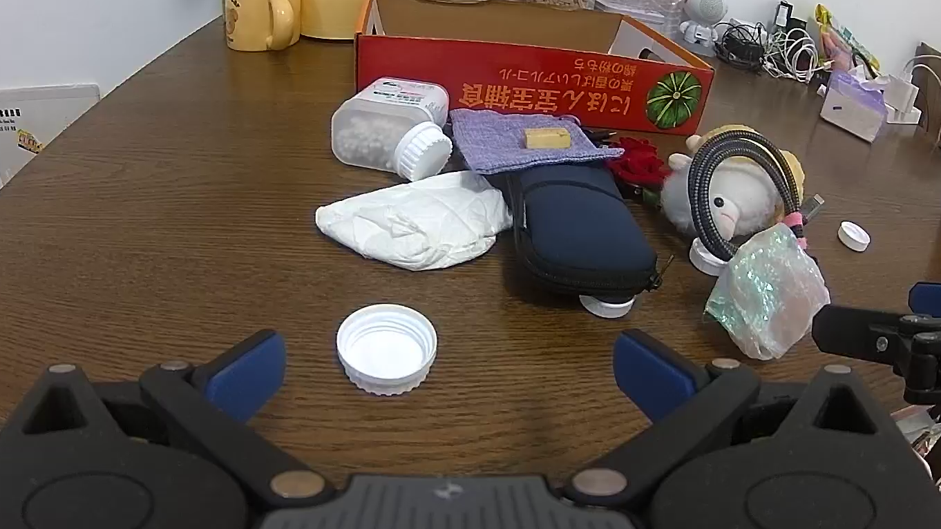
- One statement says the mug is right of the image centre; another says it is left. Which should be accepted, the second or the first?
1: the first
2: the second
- 2
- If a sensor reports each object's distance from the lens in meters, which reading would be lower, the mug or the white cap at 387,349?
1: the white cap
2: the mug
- 1
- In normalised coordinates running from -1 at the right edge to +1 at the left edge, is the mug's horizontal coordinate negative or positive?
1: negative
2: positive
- 2
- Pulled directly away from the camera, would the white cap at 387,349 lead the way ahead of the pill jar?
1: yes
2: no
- 2
